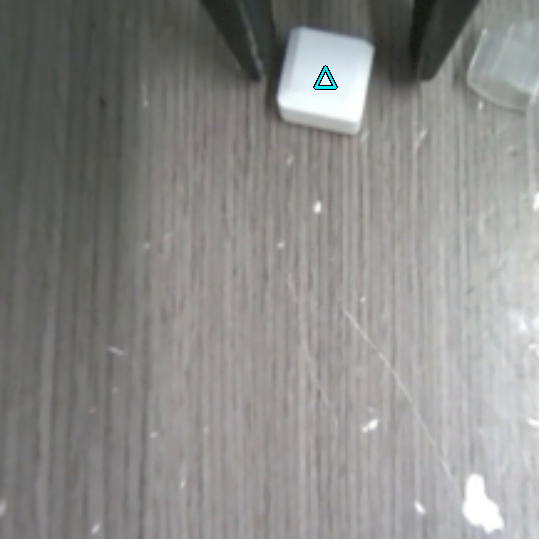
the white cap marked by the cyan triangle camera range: 9.0 cm
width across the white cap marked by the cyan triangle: 1.8 cm
